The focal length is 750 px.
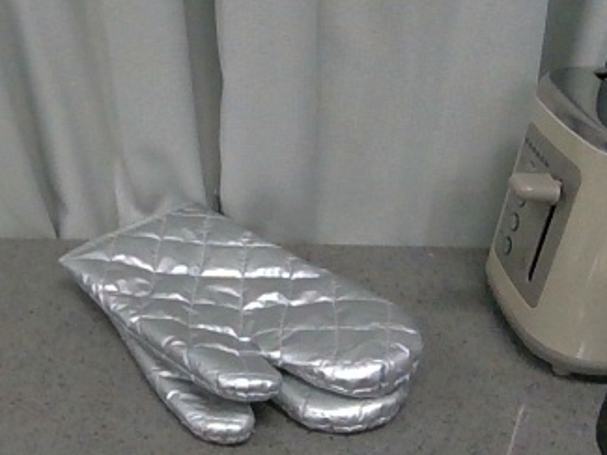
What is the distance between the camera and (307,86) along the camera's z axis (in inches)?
23.96

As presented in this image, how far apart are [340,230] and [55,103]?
0.913ft

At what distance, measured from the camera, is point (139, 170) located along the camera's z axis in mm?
635

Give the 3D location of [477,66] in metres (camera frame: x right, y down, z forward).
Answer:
(0.137, -0.129, 0.627)

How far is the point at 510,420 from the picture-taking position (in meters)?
0.518

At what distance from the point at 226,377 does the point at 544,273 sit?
0.774 feet

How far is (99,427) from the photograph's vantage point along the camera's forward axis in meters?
0.466

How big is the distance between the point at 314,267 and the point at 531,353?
0.577ft

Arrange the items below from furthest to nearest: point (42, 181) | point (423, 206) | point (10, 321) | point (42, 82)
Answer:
point (423, 206) > point (42, 181) > point (42, 82) > point (10, 321)

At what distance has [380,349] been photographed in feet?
1.617

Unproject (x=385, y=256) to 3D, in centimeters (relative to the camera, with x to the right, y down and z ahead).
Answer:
(7.3, 2.7, 69.4)

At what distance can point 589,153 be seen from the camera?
48.8 centimetres

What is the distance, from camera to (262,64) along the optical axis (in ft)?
1.928

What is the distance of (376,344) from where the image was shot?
49.8 centimetres

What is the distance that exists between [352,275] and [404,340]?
6.36 inches

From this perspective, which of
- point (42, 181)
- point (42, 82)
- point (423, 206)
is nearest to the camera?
point (42, 82)

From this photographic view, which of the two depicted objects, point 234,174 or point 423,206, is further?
point 423,206

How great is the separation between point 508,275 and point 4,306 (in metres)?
0.393

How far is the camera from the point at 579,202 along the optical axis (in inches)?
19.65

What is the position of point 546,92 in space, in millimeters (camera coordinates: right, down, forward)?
(168, -94, 553)

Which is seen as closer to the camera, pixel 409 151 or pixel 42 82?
pixel 42 82

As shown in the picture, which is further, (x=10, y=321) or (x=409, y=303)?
(x=409, y=303)

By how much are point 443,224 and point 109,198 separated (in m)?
0.305
